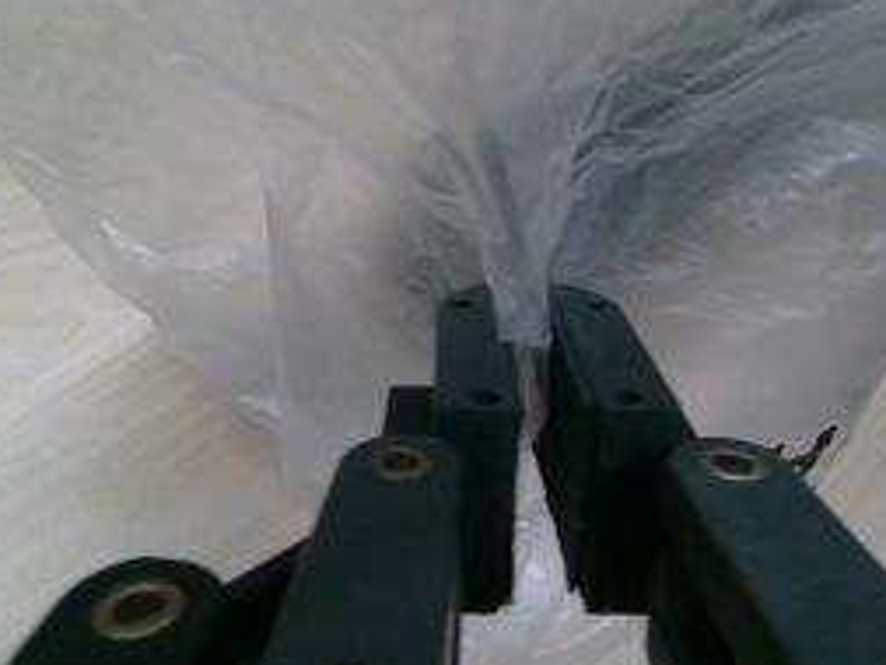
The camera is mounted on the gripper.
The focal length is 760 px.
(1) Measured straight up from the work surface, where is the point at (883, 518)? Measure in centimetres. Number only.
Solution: 0.0
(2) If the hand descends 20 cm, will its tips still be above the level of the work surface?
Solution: No.
